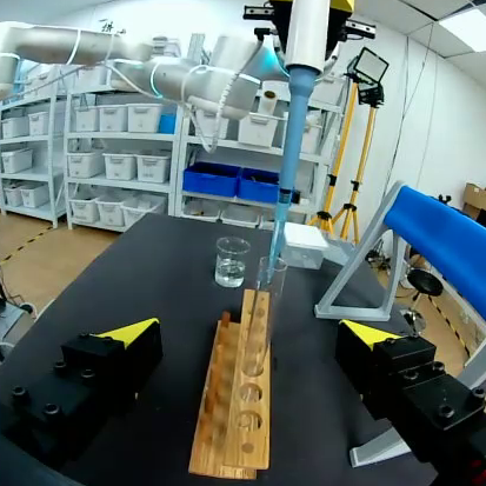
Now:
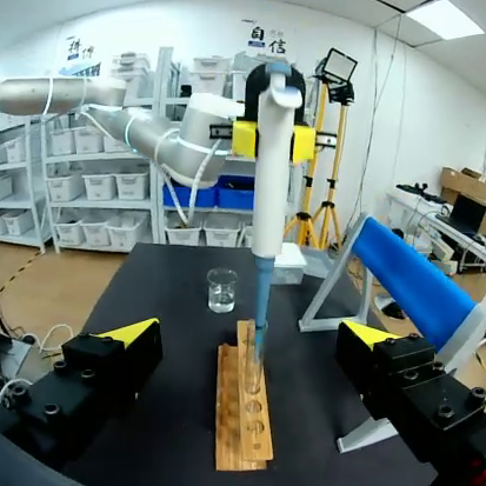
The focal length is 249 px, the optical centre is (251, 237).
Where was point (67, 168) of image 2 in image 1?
[89, 146]
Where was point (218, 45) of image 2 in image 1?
hidden
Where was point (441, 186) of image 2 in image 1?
[464, 201]
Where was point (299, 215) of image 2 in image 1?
[320, 214]
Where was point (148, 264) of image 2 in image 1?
[155, 234]
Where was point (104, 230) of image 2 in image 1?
[119, 209]
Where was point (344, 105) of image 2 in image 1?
[373, 107]
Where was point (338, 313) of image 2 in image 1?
[357, 303]
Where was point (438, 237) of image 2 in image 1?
hidden
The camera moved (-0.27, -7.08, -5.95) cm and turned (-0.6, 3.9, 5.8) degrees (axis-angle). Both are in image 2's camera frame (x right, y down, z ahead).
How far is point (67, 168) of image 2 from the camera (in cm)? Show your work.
In image 1: (89, 146)
Lens distortion: too large to triangulate
Depth: about 202.9 cm
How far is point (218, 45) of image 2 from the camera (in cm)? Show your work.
In image 1: hidden, so can't triangulate
Depth: about 182.3 cm
